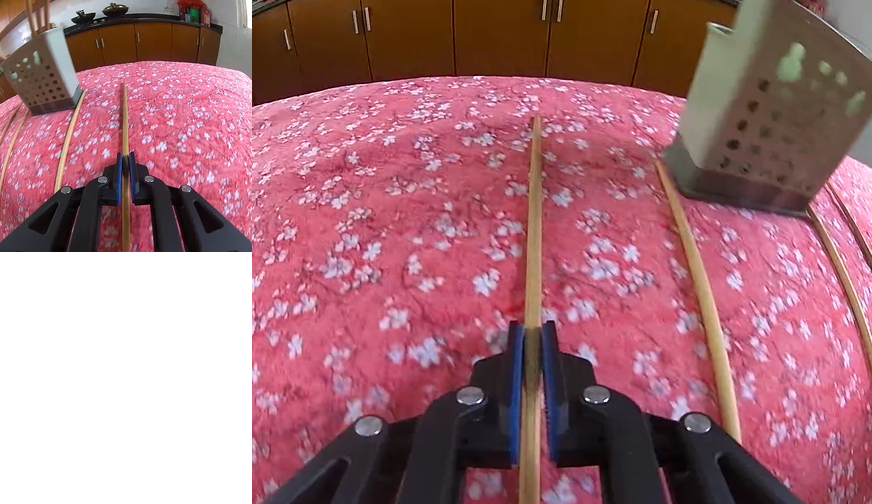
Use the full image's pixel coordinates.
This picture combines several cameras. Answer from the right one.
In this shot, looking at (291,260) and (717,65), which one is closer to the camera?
(291,260)

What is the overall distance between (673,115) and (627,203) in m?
0.14

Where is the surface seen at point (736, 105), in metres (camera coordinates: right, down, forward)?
(0.097, -0.079, 0.149)

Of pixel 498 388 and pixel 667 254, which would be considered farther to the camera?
pixel 667 254

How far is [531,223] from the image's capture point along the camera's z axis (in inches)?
6.37

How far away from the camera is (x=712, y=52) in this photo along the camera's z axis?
15.1 centimetres

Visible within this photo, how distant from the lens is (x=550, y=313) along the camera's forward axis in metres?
0.14

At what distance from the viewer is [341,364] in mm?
104

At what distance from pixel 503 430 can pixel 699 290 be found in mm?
120

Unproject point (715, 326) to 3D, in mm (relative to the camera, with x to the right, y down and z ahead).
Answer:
(71, 34, 137)

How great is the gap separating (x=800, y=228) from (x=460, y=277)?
0.789 ft

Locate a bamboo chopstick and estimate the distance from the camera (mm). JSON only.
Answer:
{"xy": [533, 223], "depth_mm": 162}

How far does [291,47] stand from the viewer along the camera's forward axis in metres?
0.84

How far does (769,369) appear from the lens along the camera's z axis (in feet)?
0.43

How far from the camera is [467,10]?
95.0 centimetres

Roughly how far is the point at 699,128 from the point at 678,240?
7.3 cm

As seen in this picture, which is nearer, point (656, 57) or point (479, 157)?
point (479, 157)

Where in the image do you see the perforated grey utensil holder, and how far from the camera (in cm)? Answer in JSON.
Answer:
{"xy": [772, 117], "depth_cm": 15.0}

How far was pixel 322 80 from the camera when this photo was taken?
102.9 cm
